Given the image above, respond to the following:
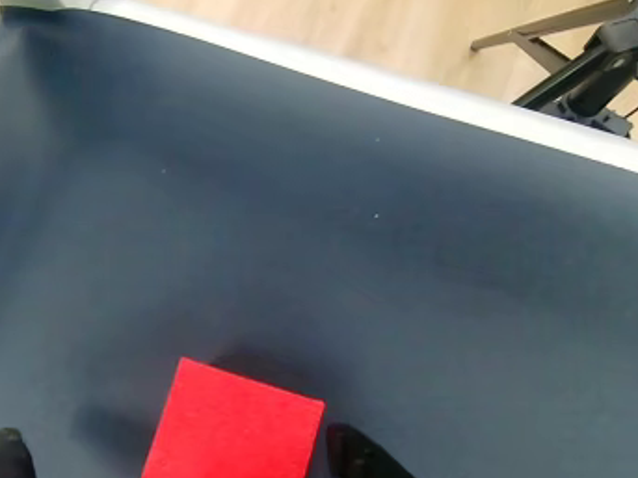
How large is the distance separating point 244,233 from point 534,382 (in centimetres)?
11.3

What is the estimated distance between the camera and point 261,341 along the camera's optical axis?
0.159 meters

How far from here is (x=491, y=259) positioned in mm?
176

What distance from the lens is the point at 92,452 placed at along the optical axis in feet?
0.464

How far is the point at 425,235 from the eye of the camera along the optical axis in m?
0.176

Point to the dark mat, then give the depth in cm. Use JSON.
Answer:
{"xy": [505, 294], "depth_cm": 17.2}

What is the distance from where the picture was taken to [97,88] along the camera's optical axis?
0.182 meters

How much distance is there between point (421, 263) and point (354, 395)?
53 millimetres

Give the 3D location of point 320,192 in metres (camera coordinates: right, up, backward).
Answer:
(0.000, 0.017, -0.178)

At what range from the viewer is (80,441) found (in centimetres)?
14.2

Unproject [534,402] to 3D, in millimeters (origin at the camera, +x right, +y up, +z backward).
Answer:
(72, -56, -162)

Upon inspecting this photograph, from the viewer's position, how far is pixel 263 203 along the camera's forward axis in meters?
0.175

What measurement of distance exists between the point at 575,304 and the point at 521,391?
0.037m

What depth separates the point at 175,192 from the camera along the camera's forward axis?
0.172 m

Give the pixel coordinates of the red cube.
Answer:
(229, 456)

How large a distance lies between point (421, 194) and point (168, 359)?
111mm
